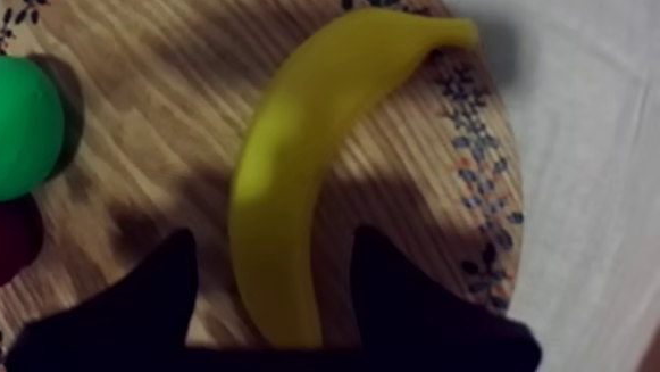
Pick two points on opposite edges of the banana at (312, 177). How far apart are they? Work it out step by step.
True size ≈ 12.0 cm
Edge pixels: (246, 308), (398, 12)
Size in the image = √((398 - 246)² + (308 - 12)²) = 333 px
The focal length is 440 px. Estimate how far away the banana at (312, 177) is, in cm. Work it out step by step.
Depth = focal length × true size / size in the image = 440 × 12.0 / 333 = 15.9 cm
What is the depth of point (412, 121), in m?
0.168
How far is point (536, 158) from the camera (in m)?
0.173
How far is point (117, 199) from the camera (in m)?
0.189
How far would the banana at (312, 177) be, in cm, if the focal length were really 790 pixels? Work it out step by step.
Depth = focal length × true size / size in the image = 790 × 12.0 / 333 = 28.5 cm
